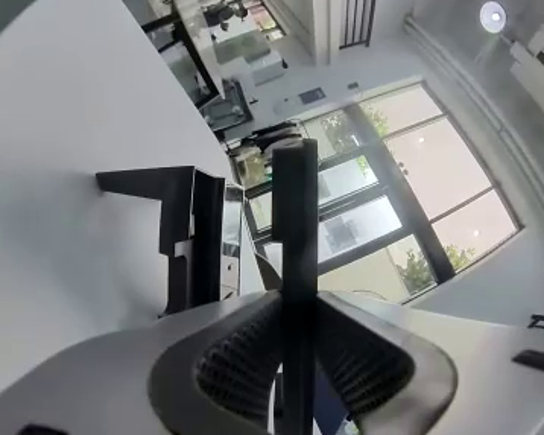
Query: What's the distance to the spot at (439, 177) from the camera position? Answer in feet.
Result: 10.9
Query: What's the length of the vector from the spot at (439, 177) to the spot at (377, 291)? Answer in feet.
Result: 7.3
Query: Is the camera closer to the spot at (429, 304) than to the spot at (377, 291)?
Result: Yep.
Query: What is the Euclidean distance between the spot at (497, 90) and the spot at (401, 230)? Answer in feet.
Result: 11.3
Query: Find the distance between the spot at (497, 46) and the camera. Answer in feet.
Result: 7.4
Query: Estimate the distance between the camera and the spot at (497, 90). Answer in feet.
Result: 8.9
